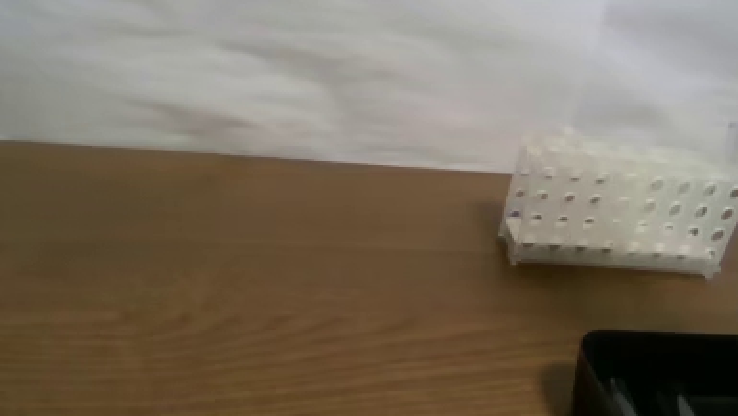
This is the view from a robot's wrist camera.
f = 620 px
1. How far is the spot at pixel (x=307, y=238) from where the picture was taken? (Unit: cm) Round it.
Around 50 cm.
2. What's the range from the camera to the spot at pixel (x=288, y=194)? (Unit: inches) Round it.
Around 22 in.
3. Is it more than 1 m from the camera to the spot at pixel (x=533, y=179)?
no
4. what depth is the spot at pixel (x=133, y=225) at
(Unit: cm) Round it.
Around 49 cm.
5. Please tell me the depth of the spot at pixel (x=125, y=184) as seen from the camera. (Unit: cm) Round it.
Maybe 55 cm.
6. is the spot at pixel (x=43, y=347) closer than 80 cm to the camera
yes
